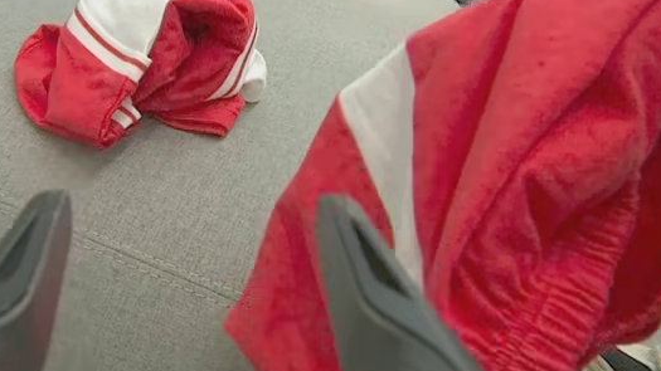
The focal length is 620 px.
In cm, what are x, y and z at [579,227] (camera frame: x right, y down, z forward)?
(6.4, 1.1, 18.3)

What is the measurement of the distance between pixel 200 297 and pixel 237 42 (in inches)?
6.10

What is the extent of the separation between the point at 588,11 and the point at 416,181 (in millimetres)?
64

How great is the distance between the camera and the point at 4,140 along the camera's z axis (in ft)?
1.08

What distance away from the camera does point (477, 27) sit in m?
0.20

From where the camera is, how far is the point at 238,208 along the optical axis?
348 millimetres

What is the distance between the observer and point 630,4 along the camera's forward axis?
7.19 inches

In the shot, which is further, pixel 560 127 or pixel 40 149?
pixel 40 149

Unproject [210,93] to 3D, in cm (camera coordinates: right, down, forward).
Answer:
(-7.3, -5.8, 38.1)

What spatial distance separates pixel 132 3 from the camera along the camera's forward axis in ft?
1.12

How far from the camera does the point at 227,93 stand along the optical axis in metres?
0.39

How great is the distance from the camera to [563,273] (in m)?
0.18

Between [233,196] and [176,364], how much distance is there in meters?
0.10

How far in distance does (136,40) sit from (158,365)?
178 mm

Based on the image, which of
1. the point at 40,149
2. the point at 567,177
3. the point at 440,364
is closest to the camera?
the point at 440,364

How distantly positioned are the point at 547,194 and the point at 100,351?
23.2 centimetres

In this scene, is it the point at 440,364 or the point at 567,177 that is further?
the point at 567,177

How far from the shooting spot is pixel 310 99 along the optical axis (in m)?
0.48

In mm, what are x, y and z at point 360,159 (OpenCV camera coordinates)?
(10, -9, 220)

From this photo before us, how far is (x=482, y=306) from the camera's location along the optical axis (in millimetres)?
174

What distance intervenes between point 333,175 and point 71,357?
0.18 meters

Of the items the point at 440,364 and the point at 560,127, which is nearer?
the point at 440,364

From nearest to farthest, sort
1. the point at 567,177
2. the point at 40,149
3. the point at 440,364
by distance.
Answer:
the point at 440,364
the point at 567,177
the point at 40,149
